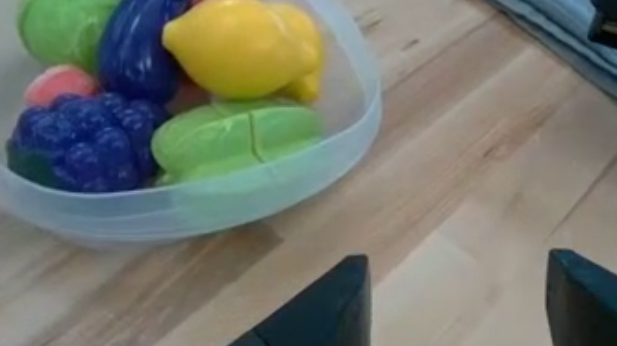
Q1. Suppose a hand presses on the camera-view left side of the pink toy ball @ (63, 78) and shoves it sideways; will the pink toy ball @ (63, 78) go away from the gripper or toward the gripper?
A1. toward the gripper

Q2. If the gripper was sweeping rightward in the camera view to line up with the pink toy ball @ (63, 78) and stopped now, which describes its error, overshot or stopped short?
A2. overshot

